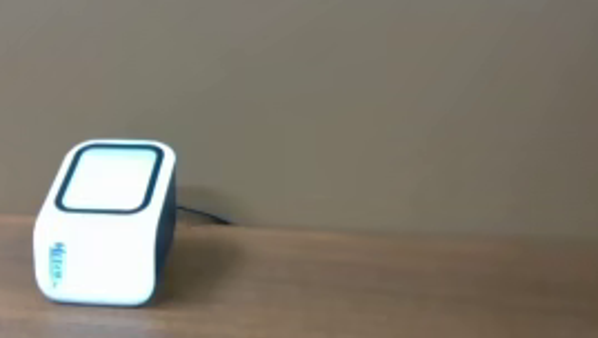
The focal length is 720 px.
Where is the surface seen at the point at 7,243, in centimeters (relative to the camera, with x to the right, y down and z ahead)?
(-25.3, 6.4, 60.4)

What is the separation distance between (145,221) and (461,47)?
27.8cm

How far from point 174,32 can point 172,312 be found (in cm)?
23.3

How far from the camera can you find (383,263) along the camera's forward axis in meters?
0.583

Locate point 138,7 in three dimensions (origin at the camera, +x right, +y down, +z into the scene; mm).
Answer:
(-131, -130, 593)

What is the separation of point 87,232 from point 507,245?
1.137ft

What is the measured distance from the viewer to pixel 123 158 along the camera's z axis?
55.9 cm

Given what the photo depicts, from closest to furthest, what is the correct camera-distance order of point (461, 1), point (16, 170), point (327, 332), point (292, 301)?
1. point (327, 332)
2. point (292, 301)
3. point (461, 1)
4. point (16, 170)

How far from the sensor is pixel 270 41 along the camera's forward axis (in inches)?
23.34

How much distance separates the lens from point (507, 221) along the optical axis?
0.628 m

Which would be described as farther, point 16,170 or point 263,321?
point 16,170

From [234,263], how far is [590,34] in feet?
1.056

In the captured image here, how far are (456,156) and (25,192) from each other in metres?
0.389

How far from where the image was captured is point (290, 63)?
0.598 meters

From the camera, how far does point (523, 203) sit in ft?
2.038

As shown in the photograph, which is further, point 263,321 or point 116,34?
point 116,34

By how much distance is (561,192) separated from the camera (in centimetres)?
61.5

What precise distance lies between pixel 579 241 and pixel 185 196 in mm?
341

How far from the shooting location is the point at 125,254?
0.495 m

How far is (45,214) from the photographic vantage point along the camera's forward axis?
50.8cm

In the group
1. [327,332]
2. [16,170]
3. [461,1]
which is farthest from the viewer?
[16,170]

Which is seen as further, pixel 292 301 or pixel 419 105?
pixel 419 105

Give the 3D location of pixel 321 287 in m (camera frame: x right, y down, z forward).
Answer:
(0.016, 0.090, 0.544)
